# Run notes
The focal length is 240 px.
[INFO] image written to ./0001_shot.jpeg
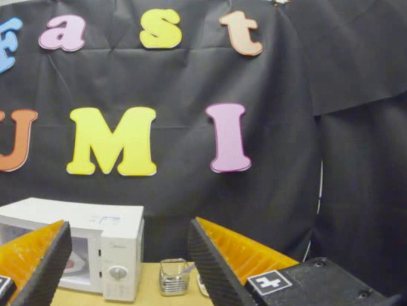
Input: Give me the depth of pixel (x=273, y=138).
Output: 39.2 in
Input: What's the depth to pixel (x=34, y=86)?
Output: 30.4 in
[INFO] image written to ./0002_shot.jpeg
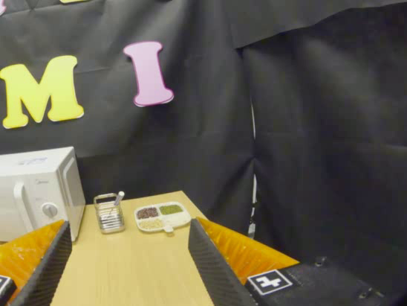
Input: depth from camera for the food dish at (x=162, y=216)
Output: 26.9 in
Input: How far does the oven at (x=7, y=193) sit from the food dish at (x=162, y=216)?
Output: 17.2 in
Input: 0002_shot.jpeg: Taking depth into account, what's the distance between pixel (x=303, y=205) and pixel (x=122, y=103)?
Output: 34.2 in
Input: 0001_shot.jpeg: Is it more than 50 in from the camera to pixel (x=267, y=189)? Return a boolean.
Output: false
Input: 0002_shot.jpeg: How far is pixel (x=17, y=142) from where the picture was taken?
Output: 28.6 in
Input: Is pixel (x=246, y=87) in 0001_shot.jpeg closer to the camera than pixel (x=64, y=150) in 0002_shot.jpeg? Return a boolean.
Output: false
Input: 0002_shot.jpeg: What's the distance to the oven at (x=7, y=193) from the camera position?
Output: 16.5 in
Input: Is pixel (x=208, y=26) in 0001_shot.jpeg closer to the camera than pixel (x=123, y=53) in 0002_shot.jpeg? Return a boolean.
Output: false
